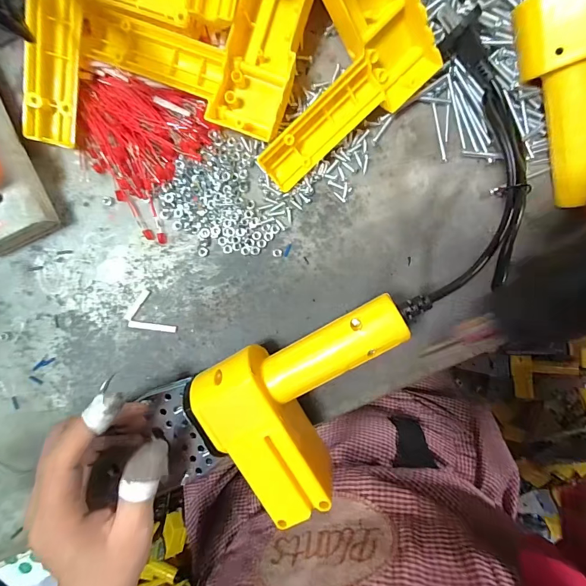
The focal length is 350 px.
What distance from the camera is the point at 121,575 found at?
203 mm

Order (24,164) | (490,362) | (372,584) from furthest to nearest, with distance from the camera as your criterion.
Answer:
(490,362)
(24,164)
(372,584)

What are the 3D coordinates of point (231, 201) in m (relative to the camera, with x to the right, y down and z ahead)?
(-0.047, -0.071, 0.268)

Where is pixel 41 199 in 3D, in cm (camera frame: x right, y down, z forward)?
(-18.0, -6.7, 25.0)

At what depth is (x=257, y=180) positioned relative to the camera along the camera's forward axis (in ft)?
0.897

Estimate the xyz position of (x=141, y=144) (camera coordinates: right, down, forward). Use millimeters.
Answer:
(-112, -109, 257)

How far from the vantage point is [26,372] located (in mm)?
270

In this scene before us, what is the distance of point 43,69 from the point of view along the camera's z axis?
0.801ft

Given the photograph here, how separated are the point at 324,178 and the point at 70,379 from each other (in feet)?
0.827

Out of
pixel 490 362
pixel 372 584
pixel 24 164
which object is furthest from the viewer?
pixel 490 362

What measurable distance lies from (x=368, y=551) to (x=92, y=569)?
171mm

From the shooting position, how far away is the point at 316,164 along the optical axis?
266 mm

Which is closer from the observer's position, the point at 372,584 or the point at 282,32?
the point at 372,584

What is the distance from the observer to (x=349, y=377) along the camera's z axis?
0.906ft

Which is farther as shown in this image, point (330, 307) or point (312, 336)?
point (330, 307)

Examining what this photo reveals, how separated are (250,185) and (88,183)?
12.4 cm

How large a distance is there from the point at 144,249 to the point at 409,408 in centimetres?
35.8

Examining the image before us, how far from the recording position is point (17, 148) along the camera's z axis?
25.2 centimetres

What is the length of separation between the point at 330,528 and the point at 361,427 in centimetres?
14.2

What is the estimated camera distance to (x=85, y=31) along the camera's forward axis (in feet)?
0.806

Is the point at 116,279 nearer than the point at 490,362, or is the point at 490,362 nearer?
the point at 116,279

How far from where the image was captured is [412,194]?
0.913 feet

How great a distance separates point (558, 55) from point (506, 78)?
40 mm
